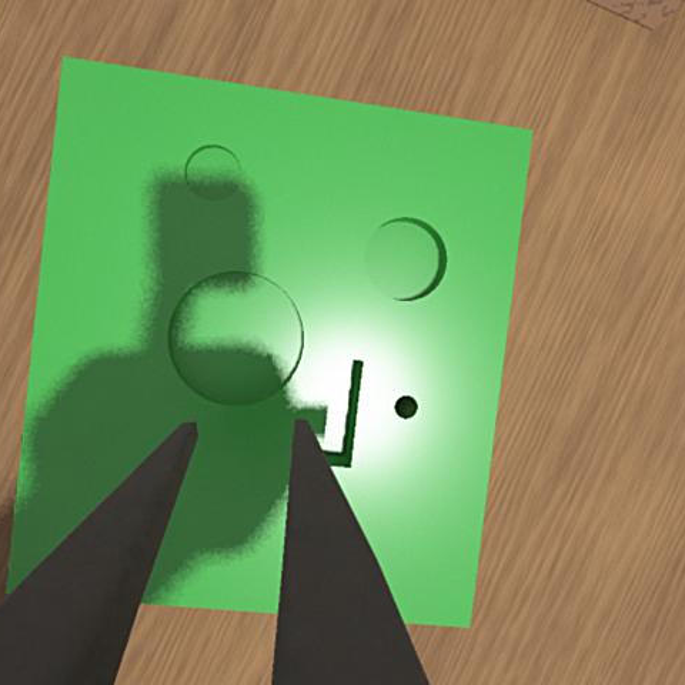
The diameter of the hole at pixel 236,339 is 4.8 centimeters.
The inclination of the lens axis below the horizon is 83 deg.
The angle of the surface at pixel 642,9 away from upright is 0 deg.
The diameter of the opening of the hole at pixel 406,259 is 3.0 centimeters.
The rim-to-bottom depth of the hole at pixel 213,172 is 0.3 centimeters.
